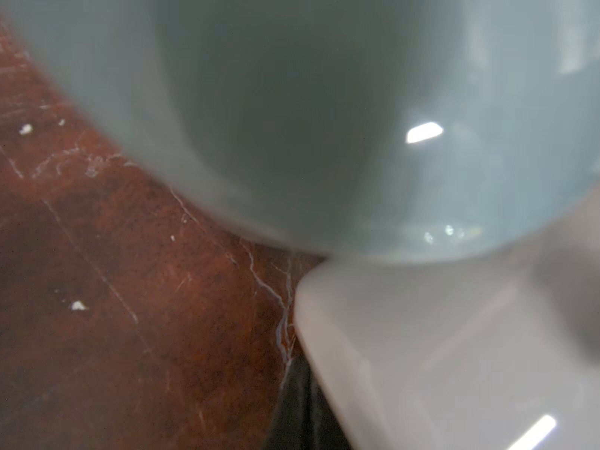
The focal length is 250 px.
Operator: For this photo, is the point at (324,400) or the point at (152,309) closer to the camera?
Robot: The point at (324,400).
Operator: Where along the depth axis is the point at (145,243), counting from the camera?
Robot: ~3.7 in.
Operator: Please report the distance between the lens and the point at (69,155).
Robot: ~3.6 in.
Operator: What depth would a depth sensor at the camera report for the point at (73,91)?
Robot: ~3.5 in.
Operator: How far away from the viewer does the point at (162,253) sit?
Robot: ~3.7 in.
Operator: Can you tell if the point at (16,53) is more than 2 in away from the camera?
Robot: Yes.
